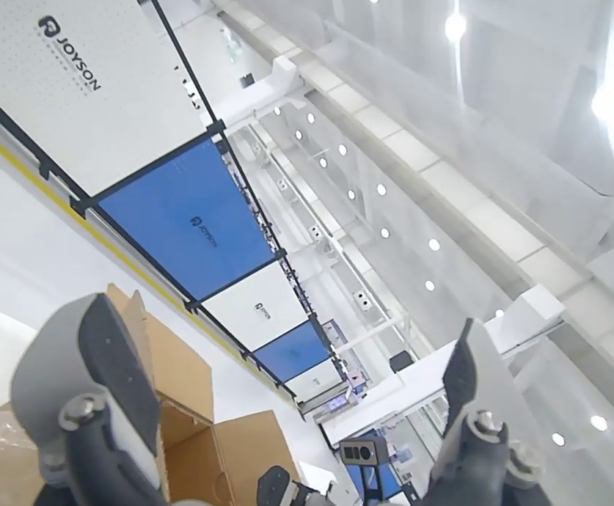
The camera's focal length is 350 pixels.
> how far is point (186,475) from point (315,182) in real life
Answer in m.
9.11 m.
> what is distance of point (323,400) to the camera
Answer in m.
6.24 m.
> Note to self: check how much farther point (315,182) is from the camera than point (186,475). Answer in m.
8.84 m.
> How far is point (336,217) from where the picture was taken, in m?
9.13 m.
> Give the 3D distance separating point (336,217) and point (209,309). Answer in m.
5.88 m.
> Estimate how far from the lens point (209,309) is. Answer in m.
3.74 m.
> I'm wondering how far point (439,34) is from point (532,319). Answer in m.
4.90 m.
